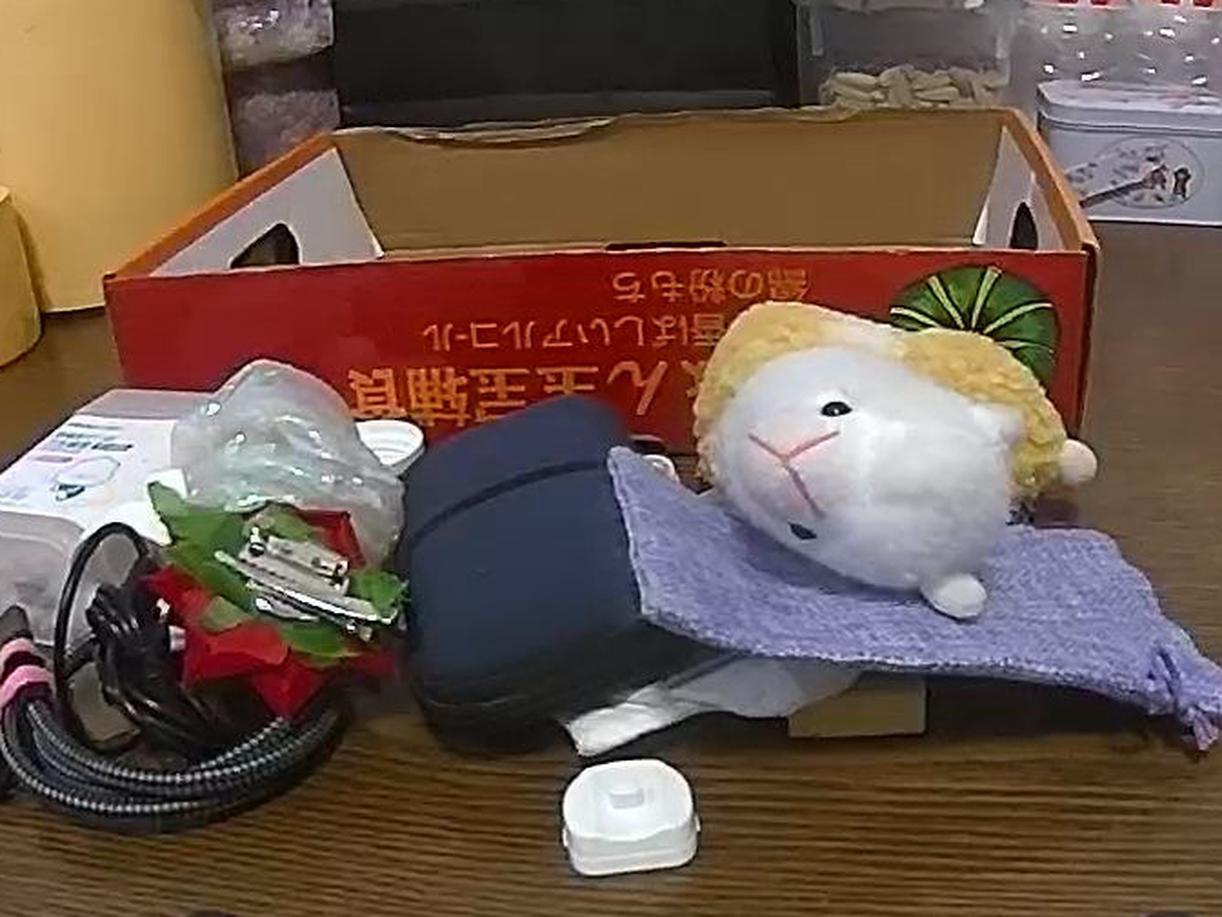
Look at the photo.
(1) From the open red cardboard box at [520, 315], in which camera directions and by how much does the small white puck at [633, 819] lie? Left/right, up/down, forward/back please. Answer in centimeters.
Solution: Right by 4.2 centimeters, down by 13.3 centimeters, back by 13.9 centimeters.
(2) camera-relative depth of the plush hamster versus the open red cardboard box at [520, 315]: farther or closer?
Solution: Closer.
(3) From what you can see, is the small white puck too wide to fit between fingers opened to 4 centimeters? Write 1 for yes and 0 for no.
Solution: 0
(4) Tell me whether the purple cloth at [921, 615] is left or right of the open red cardboard box at [520, 315] in the image.
Solution: Right.
(5) Horizontally in the photo, is the path from the navy pouch to the plush hamster to the right or to the left?
Solution: Right.
(6) With respect to the picture, does the small white puck head down or up to reach the purple cloth at [921, 615]?
Solution: Up.
